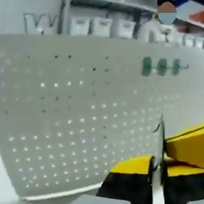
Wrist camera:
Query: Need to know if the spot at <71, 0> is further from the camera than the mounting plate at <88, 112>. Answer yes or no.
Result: Yes.
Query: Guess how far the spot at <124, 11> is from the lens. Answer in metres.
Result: It's roughly 2.742 m from the lens.
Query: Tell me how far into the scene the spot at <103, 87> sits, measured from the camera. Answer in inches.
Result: It's about 13.9 in away.
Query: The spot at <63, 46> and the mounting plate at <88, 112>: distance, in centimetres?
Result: My estimate is 13.9 cm.
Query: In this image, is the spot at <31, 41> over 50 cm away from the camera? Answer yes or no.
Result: No.
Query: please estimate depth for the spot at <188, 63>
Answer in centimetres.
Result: 43.5 cm or so.
